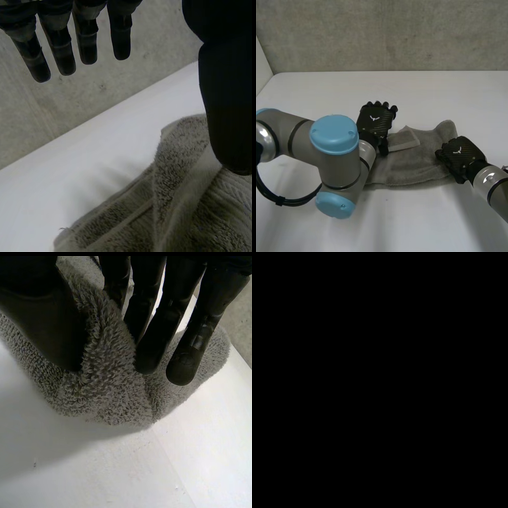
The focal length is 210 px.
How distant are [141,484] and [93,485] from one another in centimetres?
3.7

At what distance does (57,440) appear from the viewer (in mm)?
118

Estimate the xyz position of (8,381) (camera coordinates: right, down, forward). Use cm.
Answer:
(-6.9, 0.0, 11.7)

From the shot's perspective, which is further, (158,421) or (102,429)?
(158,421)

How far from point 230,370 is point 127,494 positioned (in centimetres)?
39.6

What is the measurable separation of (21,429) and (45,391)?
0.085 ft

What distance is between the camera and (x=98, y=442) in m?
0.135

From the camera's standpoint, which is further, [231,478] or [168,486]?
[231,478]

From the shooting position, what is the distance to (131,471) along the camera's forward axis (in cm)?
14.0

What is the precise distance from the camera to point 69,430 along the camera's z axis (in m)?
0.126

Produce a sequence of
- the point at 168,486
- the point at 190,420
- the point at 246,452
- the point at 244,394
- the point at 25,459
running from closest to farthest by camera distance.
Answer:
the point at 25,459 → the point at 168,486 → the point at 190,420 → the point at 246,452 → the point at 244,394

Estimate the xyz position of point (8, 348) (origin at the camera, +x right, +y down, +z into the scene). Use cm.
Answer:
(-7.3, -2.1, 12.6)

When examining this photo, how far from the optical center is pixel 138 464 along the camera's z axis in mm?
147

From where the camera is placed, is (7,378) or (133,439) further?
(133,439)

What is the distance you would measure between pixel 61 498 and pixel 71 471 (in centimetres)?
1.4

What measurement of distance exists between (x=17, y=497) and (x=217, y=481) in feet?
0.584

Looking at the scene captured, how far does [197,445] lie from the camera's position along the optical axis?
210mm

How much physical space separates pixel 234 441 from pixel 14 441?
0.261 metres

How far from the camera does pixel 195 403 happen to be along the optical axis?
10.01 inches

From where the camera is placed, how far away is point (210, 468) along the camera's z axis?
20.3cm

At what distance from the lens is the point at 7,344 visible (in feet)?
0.414

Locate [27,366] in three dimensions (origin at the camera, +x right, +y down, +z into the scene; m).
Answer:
(-0.060, -0.009, 0.124)

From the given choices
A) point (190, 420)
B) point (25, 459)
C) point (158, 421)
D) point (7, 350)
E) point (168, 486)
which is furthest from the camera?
point (190, 420)
